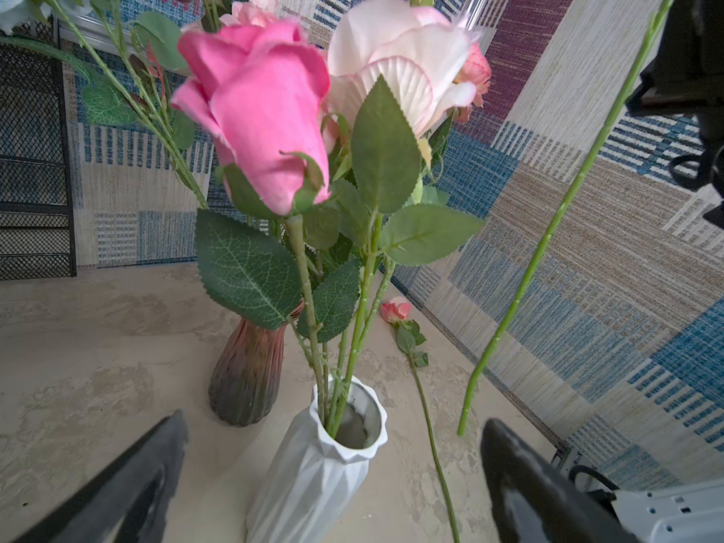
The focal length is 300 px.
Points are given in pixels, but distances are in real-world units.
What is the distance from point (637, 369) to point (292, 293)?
0.762m

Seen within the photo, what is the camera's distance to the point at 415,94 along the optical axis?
142 millimetres

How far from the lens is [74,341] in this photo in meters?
0.425

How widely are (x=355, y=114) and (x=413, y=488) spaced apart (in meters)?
0.523

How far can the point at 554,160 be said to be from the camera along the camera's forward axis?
69.5 cm

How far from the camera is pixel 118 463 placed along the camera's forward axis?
0.220 feet

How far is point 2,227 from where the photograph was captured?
415 mm

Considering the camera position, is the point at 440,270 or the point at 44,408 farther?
the point at 440,270

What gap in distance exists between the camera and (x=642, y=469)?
660 millimetres

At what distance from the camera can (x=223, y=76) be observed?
0.079 metres

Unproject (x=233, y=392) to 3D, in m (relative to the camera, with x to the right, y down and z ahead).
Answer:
(-0.180, 0.157, 0.410)

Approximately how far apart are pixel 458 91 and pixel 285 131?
119 millimetres

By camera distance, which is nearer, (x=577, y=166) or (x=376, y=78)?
(x=376, y=78)

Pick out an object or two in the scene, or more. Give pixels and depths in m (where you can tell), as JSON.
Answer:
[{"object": "dark red glass vase", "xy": [247, 371]}, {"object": "white faceted vase", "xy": [324, 459], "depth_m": 0.243}]

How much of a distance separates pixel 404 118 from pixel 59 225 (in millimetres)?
617

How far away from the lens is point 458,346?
878 millimetres

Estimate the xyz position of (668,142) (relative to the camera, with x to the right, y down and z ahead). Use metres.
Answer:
(0.530, -0.211, 0.580)

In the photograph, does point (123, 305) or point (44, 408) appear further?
point (123, 305)
